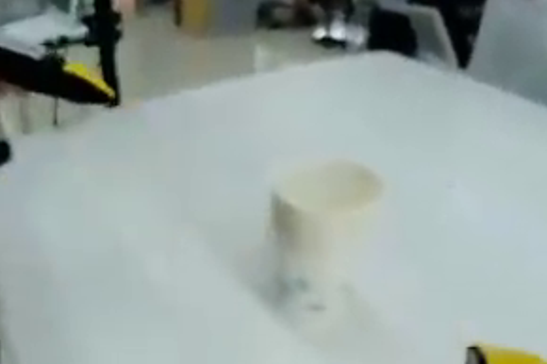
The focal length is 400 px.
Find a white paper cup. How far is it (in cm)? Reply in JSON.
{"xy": [323, 204], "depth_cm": 24.1}
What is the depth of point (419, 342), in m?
0.259
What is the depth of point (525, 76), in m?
0.806
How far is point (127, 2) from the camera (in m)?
5.459
